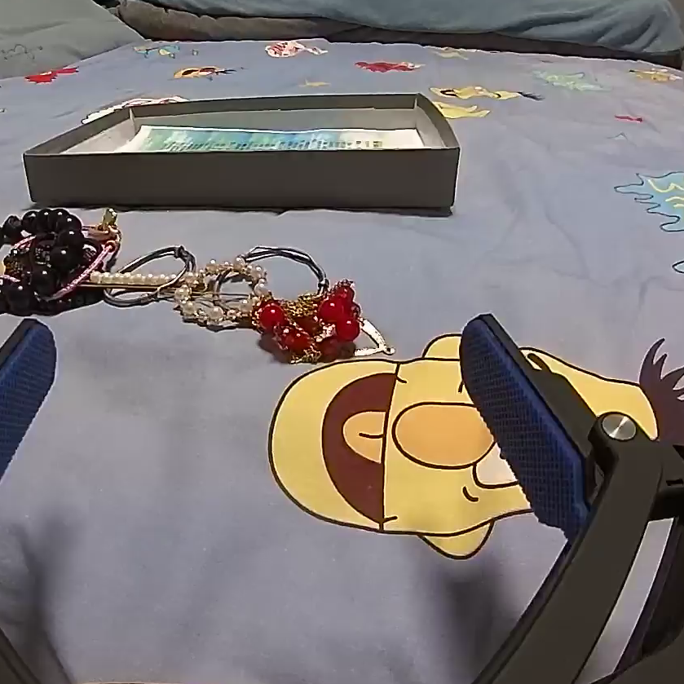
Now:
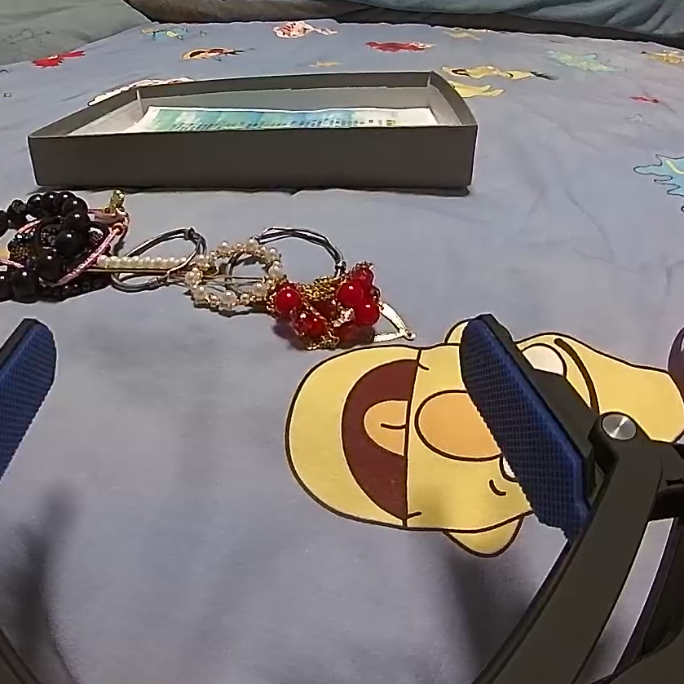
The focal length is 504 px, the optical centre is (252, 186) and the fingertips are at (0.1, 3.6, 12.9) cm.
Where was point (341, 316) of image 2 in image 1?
[323, 331]
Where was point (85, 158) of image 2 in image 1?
[78, 176]
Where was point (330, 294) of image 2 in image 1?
[313, 311]
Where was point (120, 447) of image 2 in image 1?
[108, 451]
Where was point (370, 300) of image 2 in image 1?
[351, 316]
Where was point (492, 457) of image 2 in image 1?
[466, 465]
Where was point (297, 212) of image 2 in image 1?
[282, 231]
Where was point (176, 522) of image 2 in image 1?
[160, 521]
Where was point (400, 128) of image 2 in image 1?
[386, 150]
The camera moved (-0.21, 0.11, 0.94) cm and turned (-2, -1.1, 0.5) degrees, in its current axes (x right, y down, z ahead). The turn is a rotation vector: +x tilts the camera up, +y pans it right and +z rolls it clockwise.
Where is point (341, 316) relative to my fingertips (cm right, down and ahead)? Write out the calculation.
In image 1: (323, 331)
Lens distortion: small
With the camera's turn undone = (323, 331) rotated by (2, 1.1, -0.5) degrees = (333, 312)
Disparity in x = 333 - 341 = -8 px, too small to triangulate
Depth by eye: about 16.9 cm
Right of the camera: about 3.1 cm
Down from the camera: about 4.5 cm
Offset = (right, down, depth) - fingertips = (3.1, 4.5, 16.9) - (0.1, 3.6, 12.9) = (3.0, 0.9, 4.0) cm
Would the fingertips close on that exact spot? no
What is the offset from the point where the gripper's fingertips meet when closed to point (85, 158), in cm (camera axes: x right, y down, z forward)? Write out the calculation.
In image 1: (78, 176)
Lens distortion: small
With the camera's turn undone = (78, 176) rotated by (2, 1.1, -0.5) degrees = (88, 160)
Disparity in x = 88 - 85 = 3 px, too small to triangulate
Depth by eye: about 31.2 cm
Right of the camera: about -10.8 cm
Down from the camera: about -1.8 cm
Offset = (right, down, depth) - fingertips = (-10.8, -1.8, 31.2) - (0.1, 3.6, 12.9) = (-10.9, -5.4, 18.3) cm
Would the fingertips close on that exact spot? no
